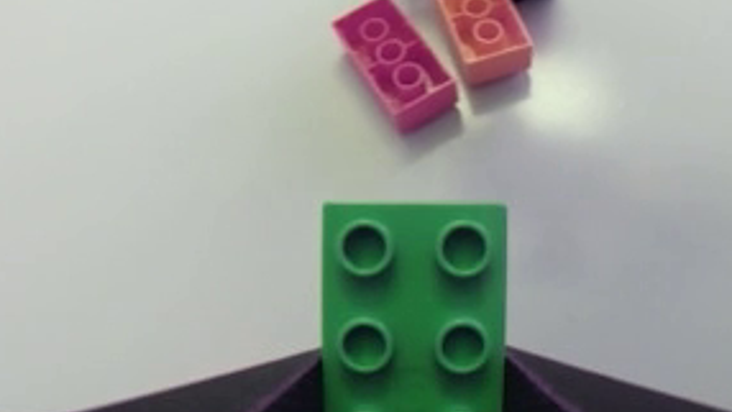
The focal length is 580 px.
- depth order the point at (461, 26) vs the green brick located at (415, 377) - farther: The point at (461, 26).
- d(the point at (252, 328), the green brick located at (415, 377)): 165 millimetres.
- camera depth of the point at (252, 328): 249 millimetres.
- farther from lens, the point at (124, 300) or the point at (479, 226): The point at (124, 300).
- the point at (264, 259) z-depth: 259 millimetres.
